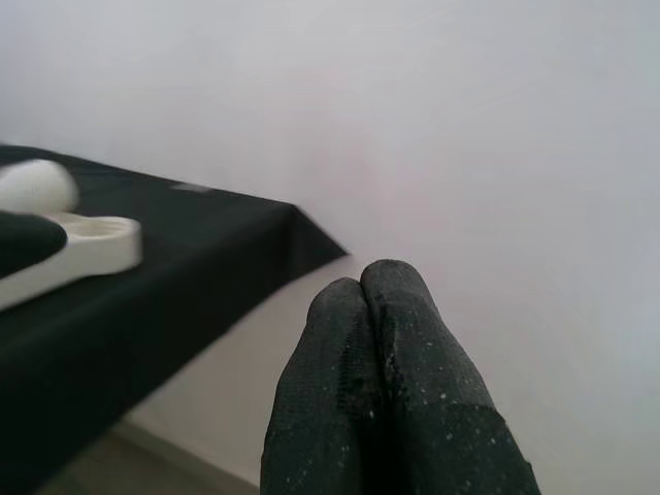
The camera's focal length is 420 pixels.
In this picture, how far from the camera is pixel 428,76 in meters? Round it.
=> 0.41
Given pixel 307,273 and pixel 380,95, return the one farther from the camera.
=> pixel 307,273
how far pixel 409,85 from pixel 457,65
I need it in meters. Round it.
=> 0.05
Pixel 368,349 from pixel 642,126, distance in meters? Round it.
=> 0.40
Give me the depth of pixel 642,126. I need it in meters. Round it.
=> 0.35
